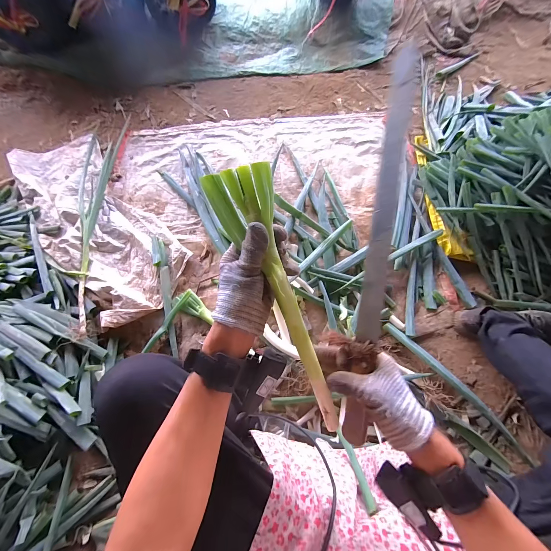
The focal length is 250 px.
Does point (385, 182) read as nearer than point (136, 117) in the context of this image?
Yes

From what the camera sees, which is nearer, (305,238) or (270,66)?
(305,238)

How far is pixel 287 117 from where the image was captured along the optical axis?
107.4 cm

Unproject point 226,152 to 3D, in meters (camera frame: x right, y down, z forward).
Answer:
(-0.194, -0.489, 0.990)

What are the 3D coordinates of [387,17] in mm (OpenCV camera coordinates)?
(559, -1289, 1244)

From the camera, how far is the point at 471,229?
83.2 cm

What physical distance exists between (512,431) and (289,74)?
60.98 inches

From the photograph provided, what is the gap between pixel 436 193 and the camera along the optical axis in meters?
0.853

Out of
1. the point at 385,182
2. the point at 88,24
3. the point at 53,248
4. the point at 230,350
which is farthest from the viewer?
the point at 88,24

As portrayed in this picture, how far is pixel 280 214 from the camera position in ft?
2.866

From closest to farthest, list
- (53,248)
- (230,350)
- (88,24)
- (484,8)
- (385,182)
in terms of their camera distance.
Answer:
1. (230,350)
2. (385,182)
3. (53,248)
4. (88,24)
5. (484,8)

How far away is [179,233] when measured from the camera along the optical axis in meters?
0.864

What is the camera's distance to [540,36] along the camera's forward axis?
131.5 centimetres

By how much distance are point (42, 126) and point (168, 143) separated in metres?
0.581

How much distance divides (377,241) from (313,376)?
7.14 inches

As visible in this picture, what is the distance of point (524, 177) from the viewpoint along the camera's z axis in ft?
2.529

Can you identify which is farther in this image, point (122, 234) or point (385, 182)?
point (122, 234)

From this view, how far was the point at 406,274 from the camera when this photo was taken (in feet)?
2.680

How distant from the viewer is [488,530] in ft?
0.775

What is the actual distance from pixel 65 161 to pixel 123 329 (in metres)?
0.761

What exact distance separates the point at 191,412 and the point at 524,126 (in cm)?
122.1

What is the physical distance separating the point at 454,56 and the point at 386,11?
1.350 ft

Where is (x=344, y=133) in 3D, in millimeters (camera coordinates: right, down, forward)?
(286, -588, 1036)
